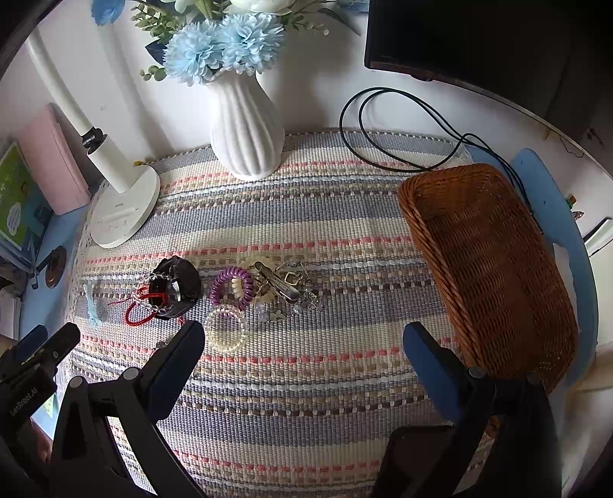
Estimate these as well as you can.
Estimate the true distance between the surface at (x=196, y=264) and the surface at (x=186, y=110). About 236 millimeters
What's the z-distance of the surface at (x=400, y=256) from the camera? About 254 millimeters
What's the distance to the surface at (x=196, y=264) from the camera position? About 261 millimeters
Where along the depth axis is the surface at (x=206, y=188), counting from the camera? About 307 millimeters
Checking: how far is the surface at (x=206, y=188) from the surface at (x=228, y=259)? About 121 millimeters
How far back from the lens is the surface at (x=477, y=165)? About 226 millimeters
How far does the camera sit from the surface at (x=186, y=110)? About 276 millimeters
